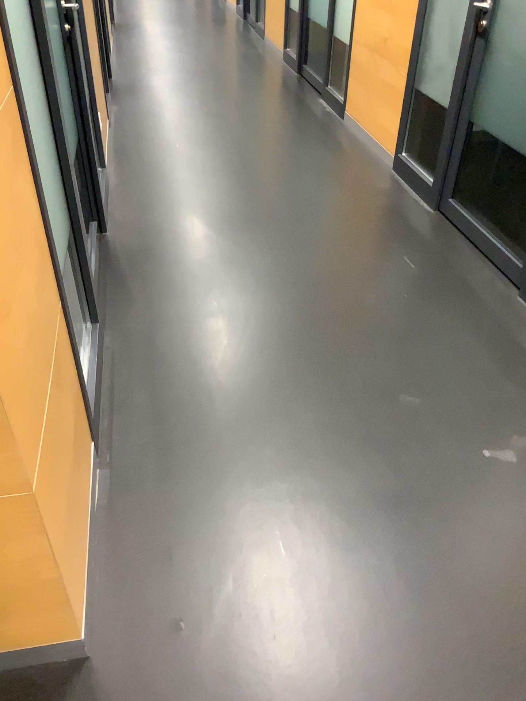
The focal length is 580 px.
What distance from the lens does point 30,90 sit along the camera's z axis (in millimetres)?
1517

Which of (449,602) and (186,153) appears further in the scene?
(186,153)

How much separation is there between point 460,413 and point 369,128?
2.79 m

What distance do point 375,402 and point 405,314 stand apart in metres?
0.59

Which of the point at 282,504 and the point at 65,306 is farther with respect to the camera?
the point at 282,504

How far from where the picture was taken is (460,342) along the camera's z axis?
229 centimetres

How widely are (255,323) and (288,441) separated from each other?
2.17ft

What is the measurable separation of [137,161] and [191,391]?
2.35 metres

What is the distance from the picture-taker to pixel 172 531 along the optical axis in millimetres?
1584

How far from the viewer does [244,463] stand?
1788 millimetres

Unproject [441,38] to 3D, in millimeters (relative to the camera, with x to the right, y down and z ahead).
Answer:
(911, -1550, 2963)

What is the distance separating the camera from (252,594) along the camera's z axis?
1.44 m

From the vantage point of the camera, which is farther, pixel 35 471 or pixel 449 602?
pixel 449 602

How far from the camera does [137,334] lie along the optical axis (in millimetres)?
2299

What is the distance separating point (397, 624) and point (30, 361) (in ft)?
3.40

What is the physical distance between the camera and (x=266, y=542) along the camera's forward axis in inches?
61.5

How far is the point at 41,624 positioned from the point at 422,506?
3.37ft

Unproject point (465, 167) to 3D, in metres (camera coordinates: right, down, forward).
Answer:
(1.32, -1.14, 3.77)

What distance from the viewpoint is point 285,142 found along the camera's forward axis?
419cm

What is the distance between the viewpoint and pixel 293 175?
3.67 m

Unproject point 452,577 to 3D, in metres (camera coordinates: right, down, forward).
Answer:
(0.48, 0.60, 1.48)

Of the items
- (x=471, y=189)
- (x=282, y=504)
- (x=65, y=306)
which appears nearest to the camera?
(x=65, y=306)

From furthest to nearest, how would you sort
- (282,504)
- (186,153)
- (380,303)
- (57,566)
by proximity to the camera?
(186,153), (380,303), (282,504), (57,566)
